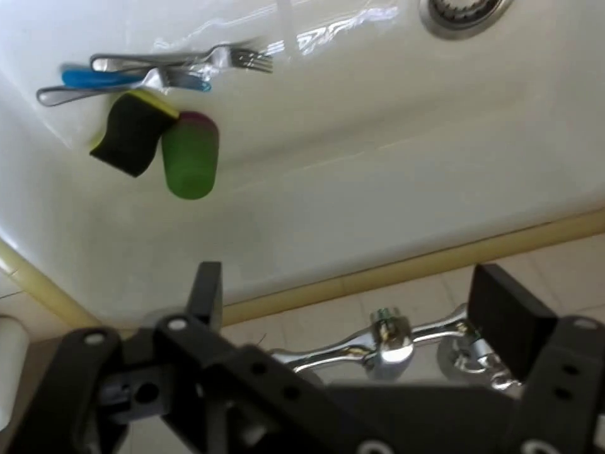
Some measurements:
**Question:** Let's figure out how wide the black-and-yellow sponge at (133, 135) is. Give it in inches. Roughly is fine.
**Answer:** Best guess: 3 inches.

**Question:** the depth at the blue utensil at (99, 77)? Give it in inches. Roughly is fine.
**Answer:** Maybe 21 inches.

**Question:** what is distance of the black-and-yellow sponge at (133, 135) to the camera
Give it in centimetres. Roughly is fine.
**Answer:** 60 centimetres, roughly.

